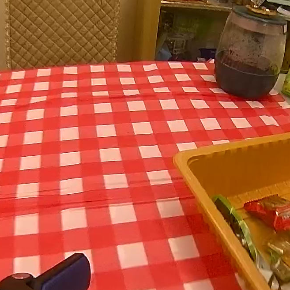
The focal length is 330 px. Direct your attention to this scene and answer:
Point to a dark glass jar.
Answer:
(251, 52)

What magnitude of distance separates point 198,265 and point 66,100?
1.172ft

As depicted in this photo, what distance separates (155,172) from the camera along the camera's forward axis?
0.419 metres

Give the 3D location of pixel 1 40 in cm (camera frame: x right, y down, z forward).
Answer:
(-64.7, -46.8, 132.4)

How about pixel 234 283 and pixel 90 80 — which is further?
pixel 90 80

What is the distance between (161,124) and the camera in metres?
0.508

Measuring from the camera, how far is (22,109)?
1.700ft

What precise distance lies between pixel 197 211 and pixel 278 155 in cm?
12.8

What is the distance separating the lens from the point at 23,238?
0.326 metres

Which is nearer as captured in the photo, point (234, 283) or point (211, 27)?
point (234, 283)

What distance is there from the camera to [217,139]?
485 millimetres

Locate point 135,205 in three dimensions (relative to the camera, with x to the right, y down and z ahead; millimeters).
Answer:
(-11, 68, 372)

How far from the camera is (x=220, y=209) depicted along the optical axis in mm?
332

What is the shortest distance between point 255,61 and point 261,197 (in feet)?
0.874

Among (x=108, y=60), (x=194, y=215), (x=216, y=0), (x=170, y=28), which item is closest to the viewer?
(x=194, y=215)

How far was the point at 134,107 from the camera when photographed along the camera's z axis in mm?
537

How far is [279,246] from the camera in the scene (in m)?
0.317

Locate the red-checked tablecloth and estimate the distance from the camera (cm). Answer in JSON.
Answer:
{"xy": [30, 145], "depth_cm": 45.3}

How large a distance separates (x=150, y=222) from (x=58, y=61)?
0.987 m
